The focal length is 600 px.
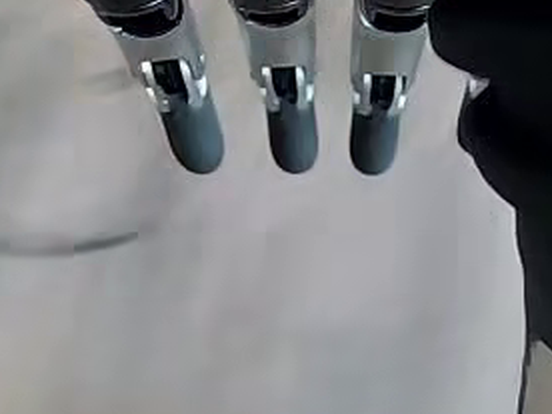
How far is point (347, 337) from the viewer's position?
615 mm

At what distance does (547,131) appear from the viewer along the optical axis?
7.6cm

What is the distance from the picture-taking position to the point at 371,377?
23.49 inches

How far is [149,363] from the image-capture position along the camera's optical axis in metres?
0.640

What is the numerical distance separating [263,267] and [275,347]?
0.287 ft

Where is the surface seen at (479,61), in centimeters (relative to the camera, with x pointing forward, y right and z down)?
(7.8, 2.6, -1.8)

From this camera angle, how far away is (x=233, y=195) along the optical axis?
0.686 m

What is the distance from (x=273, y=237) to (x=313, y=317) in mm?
99

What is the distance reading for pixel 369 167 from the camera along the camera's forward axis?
19.3 cm

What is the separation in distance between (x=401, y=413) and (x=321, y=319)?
12.7 cm

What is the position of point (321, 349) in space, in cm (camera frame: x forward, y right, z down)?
(61.5, 4.7, 14.8)

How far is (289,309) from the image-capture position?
63.4 cm

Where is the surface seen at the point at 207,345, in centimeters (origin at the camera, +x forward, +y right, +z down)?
(63.6, -7.2, 14.6)

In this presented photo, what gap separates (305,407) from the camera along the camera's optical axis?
0.599 metres

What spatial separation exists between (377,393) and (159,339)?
23.6 centimetres

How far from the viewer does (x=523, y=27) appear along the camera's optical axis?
6.9 cm

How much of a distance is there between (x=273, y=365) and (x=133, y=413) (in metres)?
0.151
